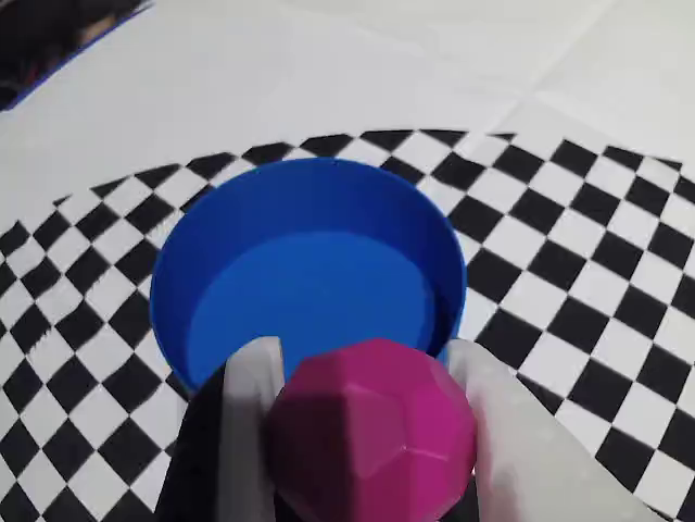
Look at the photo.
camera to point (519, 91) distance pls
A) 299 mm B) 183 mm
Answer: A
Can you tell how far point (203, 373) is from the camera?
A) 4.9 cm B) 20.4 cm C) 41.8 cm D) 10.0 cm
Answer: B
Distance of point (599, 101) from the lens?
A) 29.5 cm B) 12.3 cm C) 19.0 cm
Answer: A
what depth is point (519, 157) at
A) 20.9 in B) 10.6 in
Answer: B
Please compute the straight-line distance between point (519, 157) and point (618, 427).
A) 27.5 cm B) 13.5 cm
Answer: B
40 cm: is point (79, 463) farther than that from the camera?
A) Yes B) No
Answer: B
